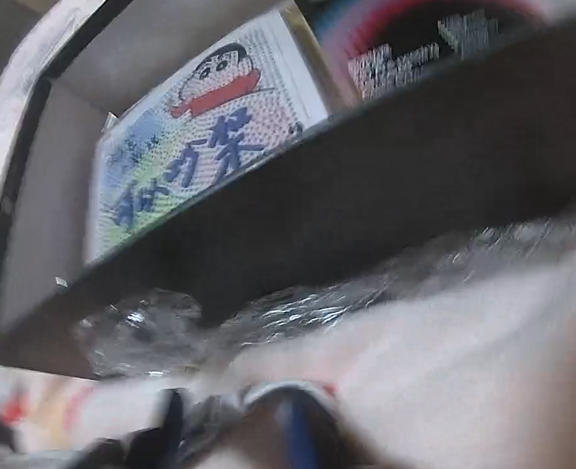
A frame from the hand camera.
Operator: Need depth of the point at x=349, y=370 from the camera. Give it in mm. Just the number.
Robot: 116
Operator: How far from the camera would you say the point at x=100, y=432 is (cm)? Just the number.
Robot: 16.7
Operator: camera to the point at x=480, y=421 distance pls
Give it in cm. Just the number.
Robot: 8.2
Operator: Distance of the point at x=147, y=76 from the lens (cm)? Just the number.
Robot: 28.5
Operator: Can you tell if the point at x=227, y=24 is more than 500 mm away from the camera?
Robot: No
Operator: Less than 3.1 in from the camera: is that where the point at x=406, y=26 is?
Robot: No
